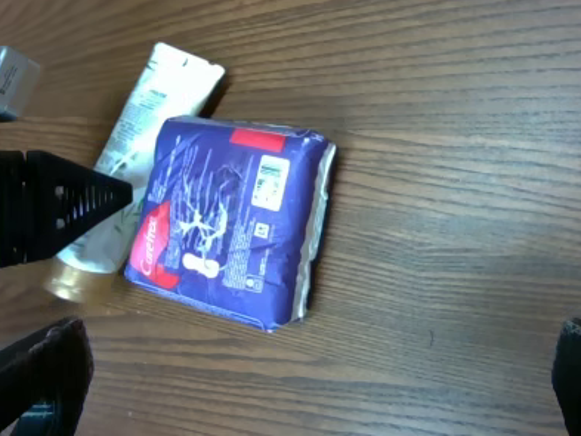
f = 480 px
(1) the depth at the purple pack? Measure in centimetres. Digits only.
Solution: 30.5
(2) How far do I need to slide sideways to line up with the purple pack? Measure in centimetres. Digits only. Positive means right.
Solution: -6.2
